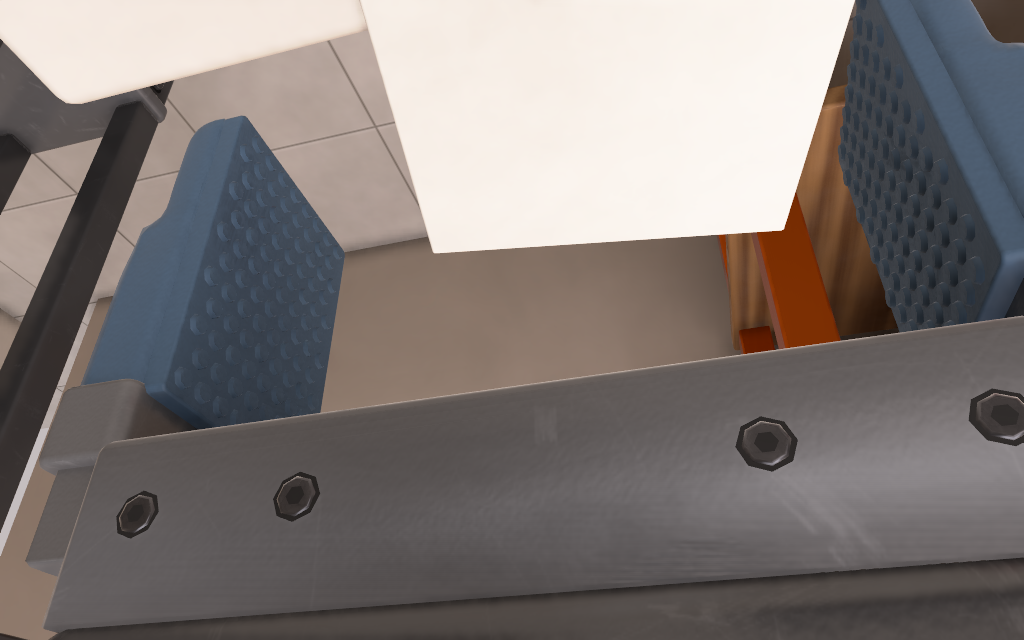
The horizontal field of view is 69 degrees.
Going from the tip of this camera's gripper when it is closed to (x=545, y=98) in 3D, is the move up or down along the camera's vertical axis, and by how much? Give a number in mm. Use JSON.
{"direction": "up", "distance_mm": 55}

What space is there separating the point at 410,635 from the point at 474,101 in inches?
10.04

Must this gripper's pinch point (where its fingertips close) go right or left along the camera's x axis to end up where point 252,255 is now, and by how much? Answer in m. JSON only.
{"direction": "left", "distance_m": 0.048}

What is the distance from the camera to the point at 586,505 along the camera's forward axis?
63mm

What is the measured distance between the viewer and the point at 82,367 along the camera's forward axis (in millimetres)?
1554

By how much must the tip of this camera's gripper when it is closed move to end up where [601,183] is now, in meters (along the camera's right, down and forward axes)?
(0.033, -0.029, 0.200)

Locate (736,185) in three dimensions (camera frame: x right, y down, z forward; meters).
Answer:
(0.099, -0.060, 0.329)

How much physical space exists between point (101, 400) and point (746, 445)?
77mm

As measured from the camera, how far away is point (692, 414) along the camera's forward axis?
6.5cm

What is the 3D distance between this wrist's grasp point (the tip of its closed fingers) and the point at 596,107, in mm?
175

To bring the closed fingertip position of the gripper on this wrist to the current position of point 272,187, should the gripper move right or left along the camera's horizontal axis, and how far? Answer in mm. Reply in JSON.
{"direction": "left", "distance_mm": 48}

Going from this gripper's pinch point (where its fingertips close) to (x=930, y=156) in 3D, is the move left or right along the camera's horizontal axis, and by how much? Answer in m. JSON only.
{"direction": "right", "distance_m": 0.042}

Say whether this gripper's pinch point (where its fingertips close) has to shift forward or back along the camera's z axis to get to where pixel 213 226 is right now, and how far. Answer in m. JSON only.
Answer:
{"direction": "back", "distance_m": 0.018}

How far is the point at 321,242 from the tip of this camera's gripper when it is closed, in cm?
4.8

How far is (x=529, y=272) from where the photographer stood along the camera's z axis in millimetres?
1371

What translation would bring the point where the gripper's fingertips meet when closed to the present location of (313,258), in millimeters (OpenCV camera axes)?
(-43, 20, 9)

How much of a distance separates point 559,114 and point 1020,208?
23.4 cm

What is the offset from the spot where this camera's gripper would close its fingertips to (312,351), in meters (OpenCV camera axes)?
(-0.042, 0.037, 0.004)

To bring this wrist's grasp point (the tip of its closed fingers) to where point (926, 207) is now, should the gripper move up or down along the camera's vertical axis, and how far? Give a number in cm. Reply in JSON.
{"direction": "down", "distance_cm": 1.8}

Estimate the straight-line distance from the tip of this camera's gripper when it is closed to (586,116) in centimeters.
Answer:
17.7
